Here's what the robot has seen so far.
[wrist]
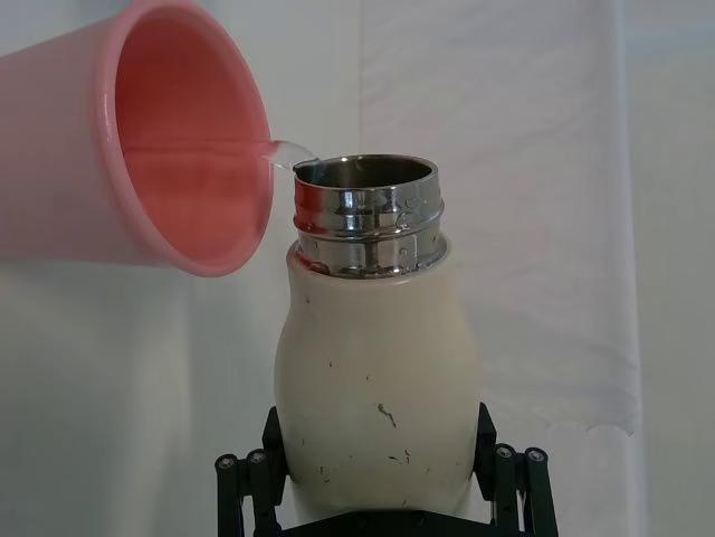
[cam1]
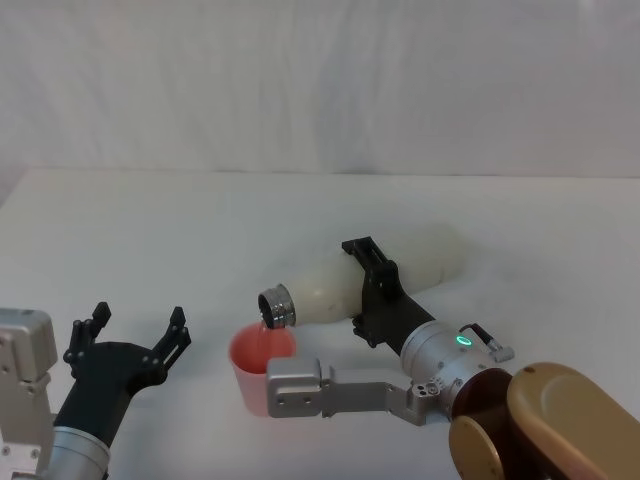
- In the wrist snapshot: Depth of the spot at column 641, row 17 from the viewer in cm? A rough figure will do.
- 55 cm
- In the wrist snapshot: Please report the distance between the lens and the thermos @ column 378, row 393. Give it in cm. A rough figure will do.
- 12 cm
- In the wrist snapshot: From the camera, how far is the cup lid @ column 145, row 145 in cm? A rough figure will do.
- 14 cm
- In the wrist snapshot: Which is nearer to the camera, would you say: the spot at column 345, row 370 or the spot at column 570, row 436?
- the spot at column 345, row 370
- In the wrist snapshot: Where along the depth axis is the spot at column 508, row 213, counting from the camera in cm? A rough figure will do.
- 48 cm
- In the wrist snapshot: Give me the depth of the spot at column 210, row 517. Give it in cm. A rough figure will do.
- 24 cm
